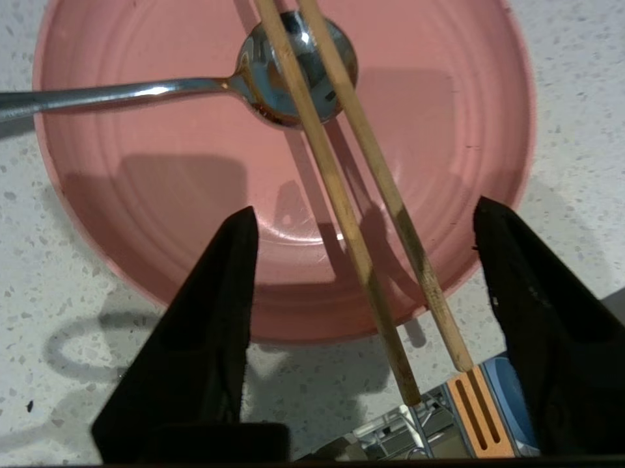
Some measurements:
I need to know if the point at (600, 242) is closer than 10 cm to the camera.
a: Yes
b: No
b
the depth at the point at (271, 390)?
a: 85.7 cm
b: 18.2 cm
c: 39.5 cm
b
How much distance separates the camera from the point at (403, 24)?
a: 35.1 cm
b: 19.6 cm
c: 11.0 cm
b
Please tell me the depth of the point at (99, 21) as seen from the camera.
a: 11.4 cm
b: 26.5 cm
c: 7.5 cm
d: 17.4 cm
d
